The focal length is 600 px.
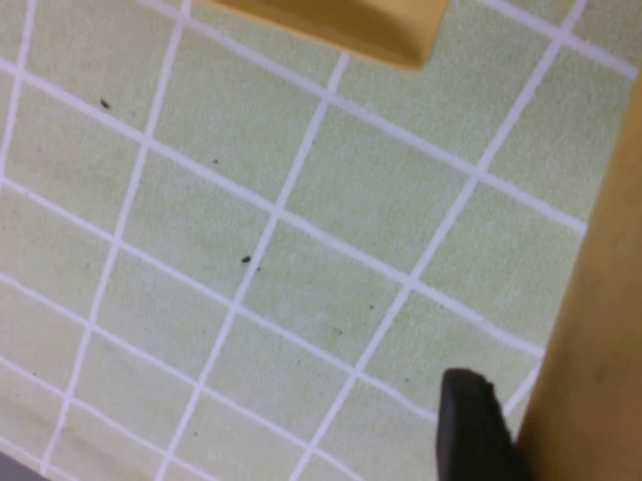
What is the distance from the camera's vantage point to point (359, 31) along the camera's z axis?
16.1 centimetres

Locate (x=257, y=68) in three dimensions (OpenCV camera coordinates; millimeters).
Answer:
(-16, -51, 174)

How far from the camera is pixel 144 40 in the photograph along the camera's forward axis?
0.588 feet

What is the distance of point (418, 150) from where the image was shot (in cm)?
17.0

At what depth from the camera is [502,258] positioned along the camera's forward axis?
175 millimetres

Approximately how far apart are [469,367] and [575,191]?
6.4cm

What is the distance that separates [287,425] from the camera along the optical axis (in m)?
0.222

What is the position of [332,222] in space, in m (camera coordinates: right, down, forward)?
(0.006, -0.007, 0.186)

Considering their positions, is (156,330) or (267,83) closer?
(267,83)

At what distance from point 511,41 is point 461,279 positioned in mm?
68

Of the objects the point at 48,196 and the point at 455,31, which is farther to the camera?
the point at 48,196

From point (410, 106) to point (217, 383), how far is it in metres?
0.123

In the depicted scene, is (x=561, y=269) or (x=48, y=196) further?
(x=48, y=196)

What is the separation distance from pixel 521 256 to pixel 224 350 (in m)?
0.107

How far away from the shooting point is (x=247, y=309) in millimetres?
207

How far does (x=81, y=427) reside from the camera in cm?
25.2

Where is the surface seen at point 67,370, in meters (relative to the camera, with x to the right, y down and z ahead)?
(-0.097, 0.049, 0.241)

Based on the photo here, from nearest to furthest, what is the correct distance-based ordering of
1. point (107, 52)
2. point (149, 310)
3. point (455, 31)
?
point (455, 31)
point (107, 52)
point (149, 310)

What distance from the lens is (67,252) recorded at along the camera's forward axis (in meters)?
0.218

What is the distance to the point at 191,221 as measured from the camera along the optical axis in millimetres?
200

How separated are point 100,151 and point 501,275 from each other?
0.132 m

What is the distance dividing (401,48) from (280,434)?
0.143 m

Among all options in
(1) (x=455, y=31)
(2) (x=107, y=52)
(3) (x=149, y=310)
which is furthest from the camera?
(3) (x=149, y=310)
